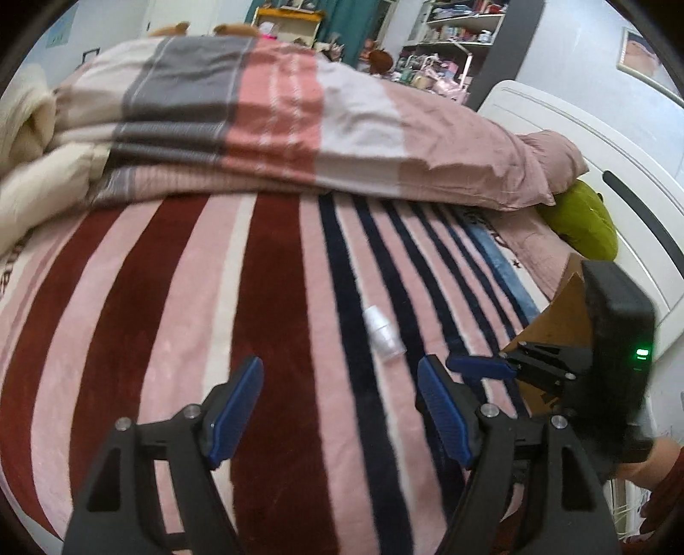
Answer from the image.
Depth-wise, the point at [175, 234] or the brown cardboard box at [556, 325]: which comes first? brown cardboard box at [556, 325]
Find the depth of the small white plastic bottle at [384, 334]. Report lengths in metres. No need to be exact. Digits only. 0.26
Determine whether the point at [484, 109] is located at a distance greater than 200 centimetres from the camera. No.
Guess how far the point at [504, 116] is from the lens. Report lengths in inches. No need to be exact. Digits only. 36
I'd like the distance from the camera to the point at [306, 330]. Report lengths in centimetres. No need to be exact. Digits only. 25
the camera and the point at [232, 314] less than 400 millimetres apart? Yes.
